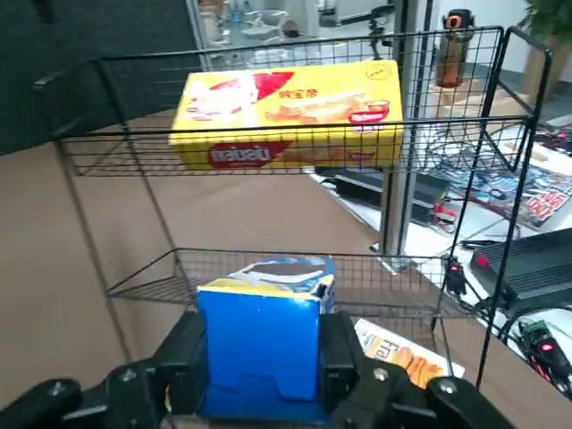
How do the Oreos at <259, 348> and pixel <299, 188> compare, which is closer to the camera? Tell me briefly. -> The Oreos at <259, 348>, I think.
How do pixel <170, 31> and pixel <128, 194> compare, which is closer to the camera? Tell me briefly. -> Pixel <128, 194>, I think.
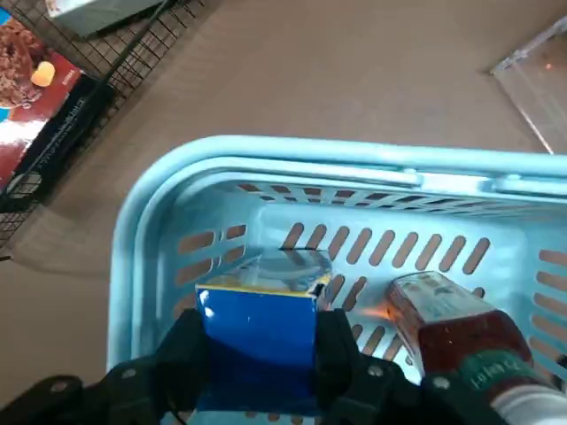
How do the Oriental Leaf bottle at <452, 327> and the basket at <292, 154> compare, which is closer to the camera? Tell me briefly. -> The basket, I think.
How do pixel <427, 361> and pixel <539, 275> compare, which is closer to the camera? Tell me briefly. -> Pixel <427, 361>, I think.
